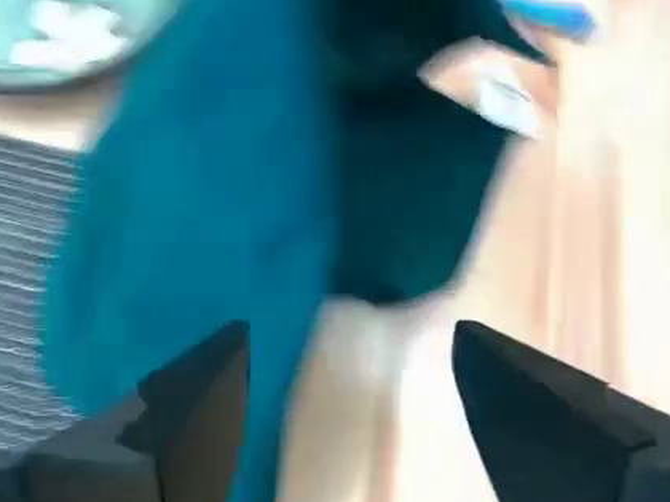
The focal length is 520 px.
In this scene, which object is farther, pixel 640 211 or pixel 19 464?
pixel 640 211

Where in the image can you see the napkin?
(208, 171)

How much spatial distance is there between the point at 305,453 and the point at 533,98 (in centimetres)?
25.5

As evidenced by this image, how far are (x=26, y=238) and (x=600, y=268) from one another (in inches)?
13.37

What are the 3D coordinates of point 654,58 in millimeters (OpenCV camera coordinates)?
(203, -123, 339)

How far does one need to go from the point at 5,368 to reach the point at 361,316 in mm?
205

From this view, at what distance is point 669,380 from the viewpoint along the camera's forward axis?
0.979 feet

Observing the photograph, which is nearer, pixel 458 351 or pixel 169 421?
pixel 169 421

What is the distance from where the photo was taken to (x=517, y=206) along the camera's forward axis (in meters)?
0.32

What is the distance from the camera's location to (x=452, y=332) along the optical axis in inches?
11.79

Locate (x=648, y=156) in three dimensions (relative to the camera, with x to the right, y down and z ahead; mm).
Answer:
(191, -58, 325)

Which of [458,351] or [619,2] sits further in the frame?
[619,2]

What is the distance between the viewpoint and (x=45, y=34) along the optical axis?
1.027 feet

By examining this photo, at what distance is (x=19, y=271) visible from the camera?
0.957 feet

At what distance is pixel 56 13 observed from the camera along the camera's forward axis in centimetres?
31.8

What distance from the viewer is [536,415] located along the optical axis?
0.08 metres

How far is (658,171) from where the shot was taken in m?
0.32
